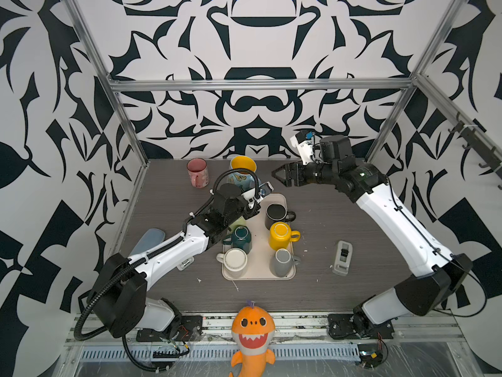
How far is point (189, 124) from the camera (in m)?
1.13
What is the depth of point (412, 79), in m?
0.93
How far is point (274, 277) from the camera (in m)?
0.86
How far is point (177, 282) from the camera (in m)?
0.86
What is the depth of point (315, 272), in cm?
86.7
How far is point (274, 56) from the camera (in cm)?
88.6
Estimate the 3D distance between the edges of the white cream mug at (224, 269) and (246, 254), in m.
0.09
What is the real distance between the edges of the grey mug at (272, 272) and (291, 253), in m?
0.11
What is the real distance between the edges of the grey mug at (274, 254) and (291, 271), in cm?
10.1
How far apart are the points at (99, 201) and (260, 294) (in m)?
0.70
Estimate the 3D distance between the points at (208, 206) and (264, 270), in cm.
38.9
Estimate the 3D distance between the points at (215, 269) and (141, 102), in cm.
75.8
